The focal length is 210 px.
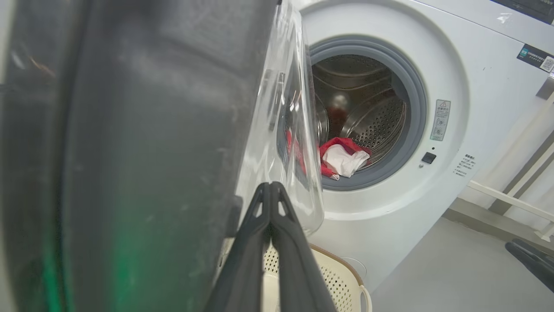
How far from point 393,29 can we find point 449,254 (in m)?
1.111

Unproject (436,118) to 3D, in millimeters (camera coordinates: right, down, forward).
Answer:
(330, -102, 426)

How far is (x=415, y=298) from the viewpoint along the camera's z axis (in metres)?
0.713

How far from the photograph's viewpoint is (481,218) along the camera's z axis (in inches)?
50.88

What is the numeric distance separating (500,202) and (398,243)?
156.4cm

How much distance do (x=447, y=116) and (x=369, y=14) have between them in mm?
256

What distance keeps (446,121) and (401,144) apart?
3.71 inches

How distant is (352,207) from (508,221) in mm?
1657

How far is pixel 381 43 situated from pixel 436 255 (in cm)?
101.6

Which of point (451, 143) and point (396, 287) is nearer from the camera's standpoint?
point (451, 143)

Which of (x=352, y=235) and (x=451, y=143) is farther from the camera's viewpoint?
(x=352, y=235)

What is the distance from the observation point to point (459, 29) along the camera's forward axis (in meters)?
0.345

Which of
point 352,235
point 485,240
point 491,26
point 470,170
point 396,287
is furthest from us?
point 485,240

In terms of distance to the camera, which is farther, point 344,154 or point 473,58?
point 344,154

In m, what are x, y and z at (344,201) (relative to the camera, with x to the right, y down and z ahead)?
(0.177, 0.090, 0.553)

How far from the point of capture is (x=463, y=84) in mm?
382

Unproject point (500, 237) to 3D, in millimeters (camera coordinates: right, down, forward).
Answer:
(1417, 442, 1259)

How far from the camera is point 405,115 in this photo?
45.7 centimetres

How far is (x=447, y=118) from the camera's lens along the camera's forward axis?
42.1cm

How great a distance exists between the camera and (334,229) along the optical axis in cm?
57.3

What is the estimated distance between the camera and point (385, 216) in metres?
0.521

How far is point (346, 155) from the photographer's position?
1.947 feet

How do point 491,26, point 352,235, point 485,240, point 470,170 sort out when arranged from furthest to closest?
point 485,240
point 352,235
point 470,170
point 491,26
